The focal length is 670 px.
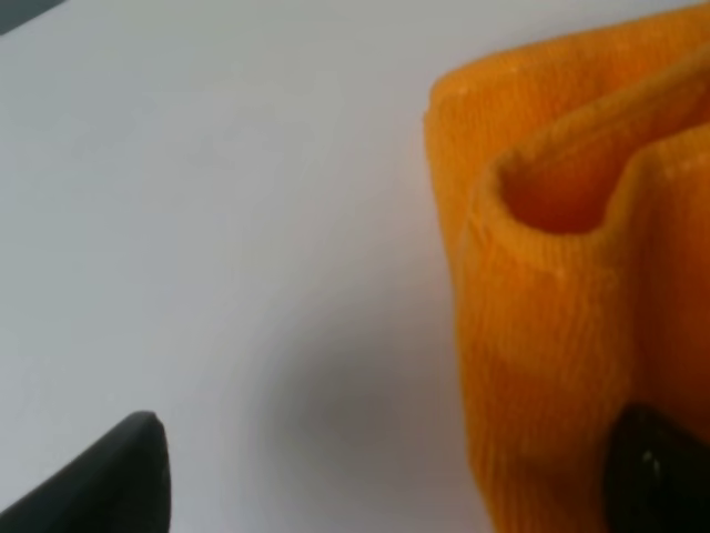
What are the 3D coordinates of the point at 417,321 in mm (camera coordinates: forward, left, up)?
(158, -15, -14)

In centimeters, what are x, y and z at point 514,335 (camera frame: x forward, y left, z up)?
(10.6, -2.5, -1.1)

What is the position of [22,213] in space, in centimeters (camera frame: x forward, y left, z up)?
(17.4, 8.5, 1.3)

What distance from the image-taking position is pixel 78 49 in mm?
186

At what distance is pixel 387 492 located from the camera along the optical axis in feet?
0.49

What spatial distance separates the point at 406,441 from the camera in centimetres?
15.1

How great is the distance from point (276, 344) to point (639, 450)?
0.09 meters

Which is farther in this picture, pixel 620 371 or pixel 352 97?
pixel 352 97

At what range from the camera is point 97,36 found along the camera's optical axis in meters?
0.19

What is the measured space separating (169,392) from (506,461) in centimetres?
8.4

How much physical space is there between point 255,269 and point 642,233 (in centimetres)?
8.8

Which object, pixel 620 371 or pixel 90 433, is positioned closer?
pixel 620 371

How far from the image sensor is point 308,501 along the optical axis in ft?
0.49

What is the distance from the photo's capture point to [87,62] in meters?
0.18

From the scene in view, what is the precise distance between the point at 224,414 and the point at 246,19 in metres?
0.10

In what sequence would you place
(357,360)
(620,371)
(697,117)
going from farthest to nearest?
(357,360) → (697,117) → (620,371)

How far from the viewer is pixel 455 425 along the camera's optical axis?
0.15 meters

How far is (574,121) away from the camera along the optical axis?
0.12m

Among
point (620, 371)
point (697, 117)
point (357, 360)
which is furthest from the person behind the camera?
point (357, 360)

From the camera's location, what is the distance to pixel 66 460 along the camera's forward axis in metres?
0.16

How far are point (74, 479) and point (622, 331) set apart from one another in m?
0.08

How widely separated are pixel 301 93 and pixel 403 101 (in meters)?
0.03

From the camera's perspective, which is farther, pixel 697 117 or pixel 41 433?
pixel 41 433
